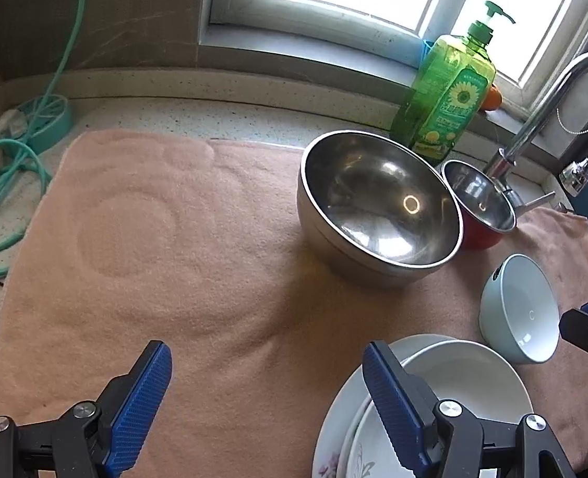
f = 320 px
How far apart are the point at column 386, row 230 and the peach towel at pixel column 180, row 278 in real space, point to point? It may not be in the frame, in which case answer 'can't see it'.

17.9 centimetres

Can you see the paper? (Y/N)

N

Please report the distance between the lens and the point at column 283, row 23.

45.2 centimetres

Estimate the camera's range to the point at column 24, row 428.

5.3 centimetres

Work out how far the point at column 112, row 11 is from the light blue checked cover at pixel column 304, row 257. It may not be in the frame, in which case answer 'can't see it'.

can't see it

